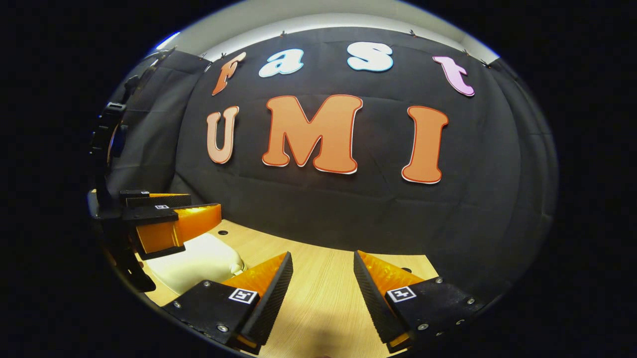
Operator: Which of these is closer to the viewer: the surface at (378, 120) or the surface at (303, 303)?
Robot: The surface at (303, 303).
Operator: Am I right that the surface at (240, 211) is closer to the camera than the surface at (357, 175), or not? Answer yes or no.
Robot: No.
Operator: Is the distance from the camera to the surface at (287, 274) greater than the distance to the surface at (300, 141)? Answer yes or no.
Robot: No.
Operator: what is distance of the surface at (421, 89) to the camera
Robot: Approximately 0.366 meters.
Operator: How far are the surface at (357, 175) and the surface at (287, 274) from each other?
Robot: Approximately 0.429 meters.
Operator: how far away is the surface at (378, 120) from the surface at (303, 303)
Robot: Approximately 0.648 meters.
